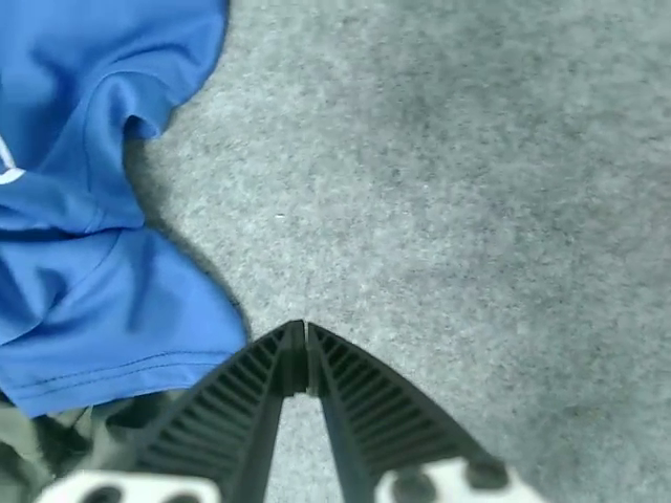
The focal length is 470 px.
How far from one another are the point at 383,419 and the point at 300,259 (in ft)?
0.501

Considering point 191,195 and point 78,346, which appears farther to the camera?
point 191,195

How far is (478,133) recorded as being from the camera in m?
0.223

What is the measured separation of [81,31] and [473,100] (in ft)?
0.572

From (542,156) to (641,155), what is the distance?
4.5 cm

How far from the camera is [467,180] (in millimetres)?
227

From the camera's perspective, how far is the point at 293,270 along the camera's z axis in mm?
240

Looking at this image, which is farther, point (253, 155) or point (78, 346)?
point (253, 155)

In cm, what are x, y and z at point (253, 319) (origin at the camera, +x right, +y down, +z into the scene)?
(-4.2, 3.4, 24.5)

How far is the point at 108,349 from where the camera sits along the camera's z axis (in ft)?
0.698

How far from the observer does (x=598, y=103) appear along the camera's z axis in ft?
0.716

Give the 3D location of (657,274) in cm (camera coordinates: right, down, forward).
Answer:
(15.8, 1.0, 23.2)

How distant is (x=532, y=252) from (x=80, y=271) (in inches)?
8.10

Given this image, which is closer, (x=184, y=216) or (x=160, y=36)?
(x=160, y=36)

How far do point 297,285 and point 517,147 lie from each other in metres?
0.126

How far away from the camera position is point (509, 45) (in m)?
0.216

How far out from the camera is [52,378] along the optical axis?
0.207 meters

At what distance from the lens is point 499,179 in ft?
0.743

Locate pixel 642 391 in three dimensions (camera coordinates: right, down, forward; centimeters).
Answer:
(15.8, 7.1, 24.3)

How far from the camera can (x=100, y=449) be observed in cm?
22.1

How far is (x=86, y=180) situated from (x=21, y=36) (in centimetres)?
6.3
